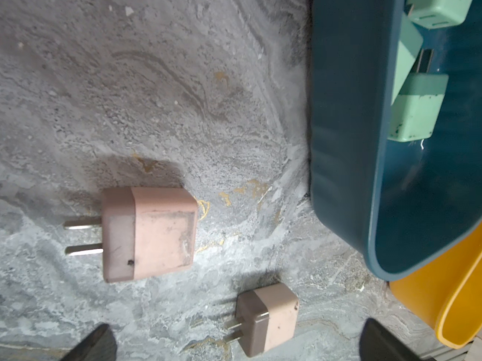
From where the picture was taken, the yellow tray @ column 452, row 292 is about 23 centimeters away.
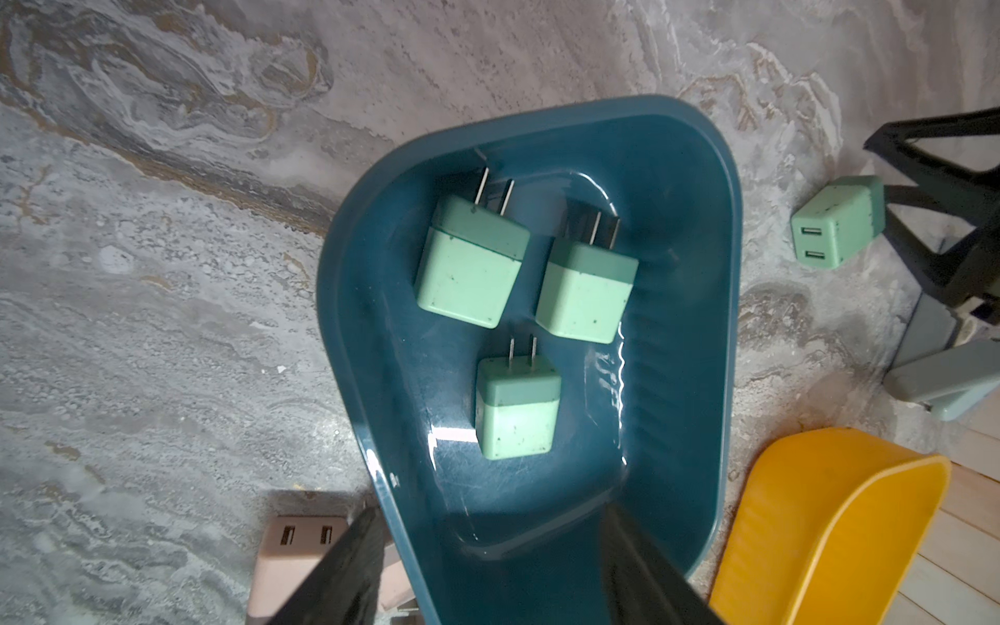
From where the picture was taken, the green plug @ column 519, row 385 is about 17 centimeters away.
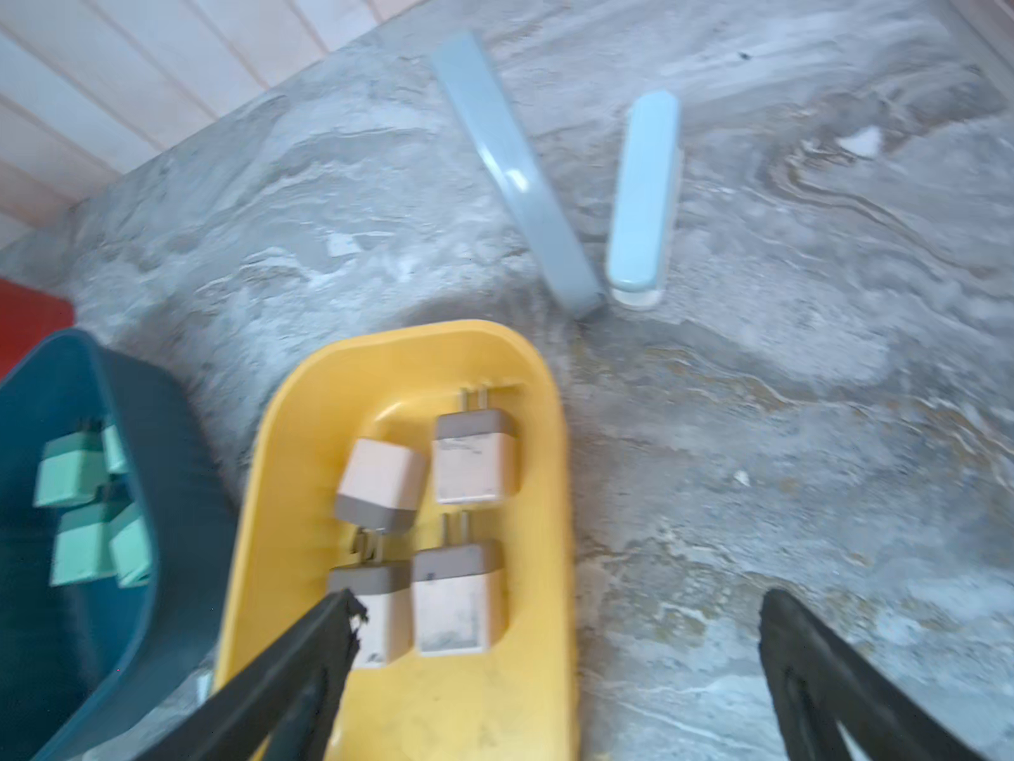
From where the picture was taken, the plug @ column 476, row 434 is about 23 centimeters away.
